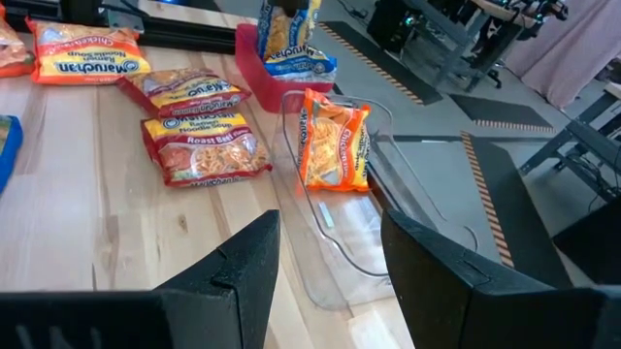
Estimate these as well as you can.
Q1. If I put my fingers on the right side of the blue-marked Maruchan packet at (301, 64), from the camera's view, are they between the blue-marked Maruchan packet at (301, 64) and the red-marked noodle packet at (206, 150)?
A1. no

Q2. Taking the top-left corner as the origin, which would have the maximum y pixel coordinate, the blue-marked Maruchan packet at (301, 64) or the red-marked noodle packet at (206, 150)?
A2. the red-marked noodle packet

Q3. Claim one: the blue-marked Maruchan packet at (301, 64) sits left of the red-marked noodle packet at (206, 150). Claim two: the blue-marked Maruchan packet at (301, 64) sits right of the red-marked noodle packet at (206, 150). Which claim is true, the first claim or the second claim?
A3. the second claim

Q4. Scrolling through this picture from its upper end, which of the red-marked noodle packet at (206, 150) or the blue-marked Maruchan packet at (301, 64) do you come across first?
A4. the blue-marked Maruchan packet

